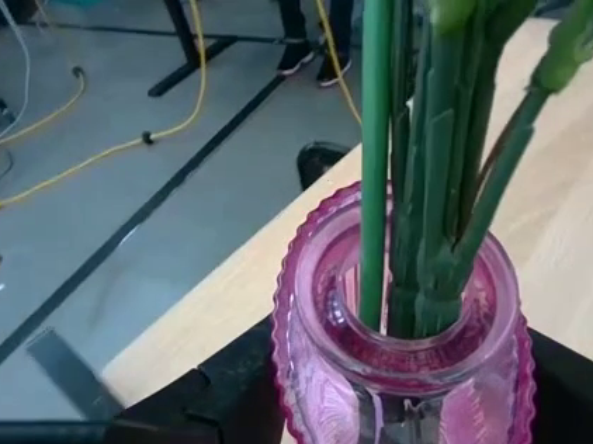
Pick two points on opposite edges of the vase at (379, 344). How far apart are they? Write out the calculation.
True size: about 4.2 cm
Edges: (274, 344), (529, 344)
Size in pixels = 529 - 274 = 255 px
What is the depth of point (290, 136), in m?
2.126
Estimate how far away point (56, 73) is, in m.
2.957
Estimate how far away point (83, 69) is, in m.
2.951
